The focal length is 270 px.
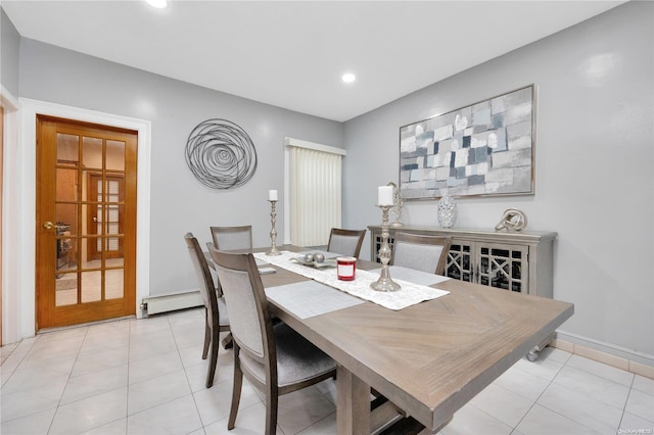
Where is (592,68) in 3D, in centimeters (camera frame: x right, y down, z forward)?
(199, -112, 206)

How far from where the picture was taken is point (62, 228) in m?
2.57

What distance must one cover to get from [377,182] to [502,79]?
5.82ft

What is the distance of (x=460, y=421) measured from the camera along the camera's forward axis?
149 cm

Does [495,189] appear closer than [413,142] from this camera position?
Yes

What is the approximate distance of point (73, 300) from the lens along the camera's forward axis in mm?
2625

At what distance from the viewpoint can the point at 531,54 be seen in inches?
93.0

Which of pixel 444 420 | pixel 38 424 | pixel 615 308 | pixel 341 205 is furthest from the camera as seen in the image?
pixel 341 205

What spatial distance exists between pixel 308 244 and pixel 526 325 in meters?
3.19

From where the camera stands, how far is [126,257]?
2.85 m

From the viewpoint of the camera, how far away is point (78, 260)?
2.63 m

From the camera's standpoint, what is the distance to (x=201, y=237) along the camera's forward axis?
3.20m

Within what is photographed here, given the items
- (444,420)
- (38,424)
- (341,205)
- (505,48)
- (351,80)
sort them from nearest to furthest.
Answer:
(444,420), (38,424), (505,48), (351,80), (341,205)

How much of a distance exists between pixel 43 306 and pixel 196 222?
1474 millimetres

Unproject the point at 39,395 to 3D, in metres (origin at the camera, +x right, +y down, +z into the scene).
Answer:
(-1.73, 1.07, 1.65)

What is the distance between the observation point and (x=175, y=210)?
3.03 m

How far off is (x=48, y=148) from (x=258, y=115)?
2.09 m

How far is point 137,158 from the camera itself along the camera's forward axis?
2871mm

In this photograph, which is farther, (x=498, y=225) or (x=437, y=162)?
(x=437, y=162)

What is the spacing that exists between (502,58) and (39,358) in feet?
15.0

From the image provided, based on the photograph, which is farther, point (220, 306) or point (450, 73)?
point (450, 73)

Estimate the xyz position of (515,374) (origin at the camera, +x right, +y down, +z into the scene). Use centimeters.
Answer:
(132, 110, 193)

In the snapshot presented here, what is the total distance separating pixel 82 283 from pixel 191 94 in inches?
88.8
